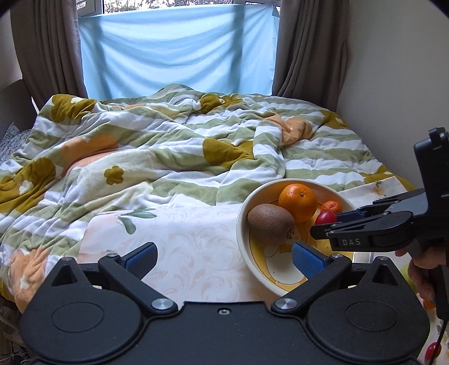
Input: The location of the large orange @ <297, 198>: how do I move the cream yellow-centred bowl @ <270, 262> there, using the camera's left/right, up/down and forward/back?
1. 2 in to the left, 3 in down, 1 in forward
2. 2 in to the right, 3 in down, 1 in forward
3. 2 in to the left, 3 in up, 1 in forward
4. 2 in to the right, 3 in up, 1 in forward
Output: 4. 2 in to the right, 3 in up, 1 in forward
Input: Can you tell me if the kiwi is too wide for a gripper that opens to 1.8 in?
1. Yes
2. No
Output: 1. Yes
